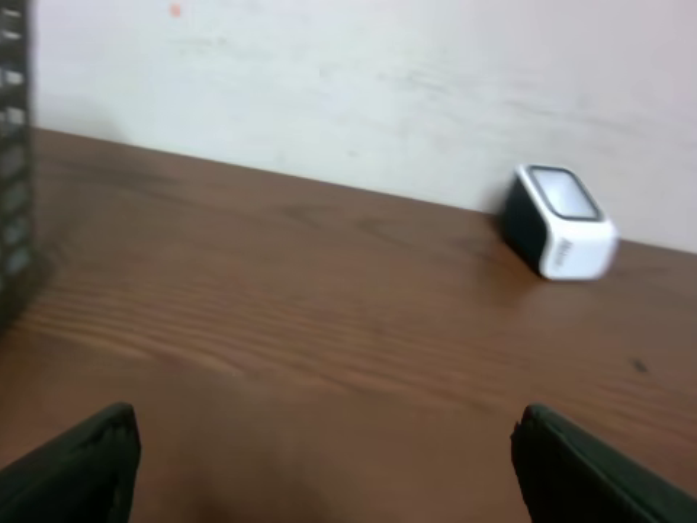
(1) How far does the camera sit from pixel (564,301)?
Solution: 49.3 centimetres
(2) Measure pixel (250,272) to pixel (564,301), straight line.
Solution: 31.8 centimetres
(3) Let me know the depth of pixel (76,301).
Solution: 34.3 centimetres
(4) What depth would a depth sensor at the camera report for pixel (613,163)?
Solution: 61.0 centimetres
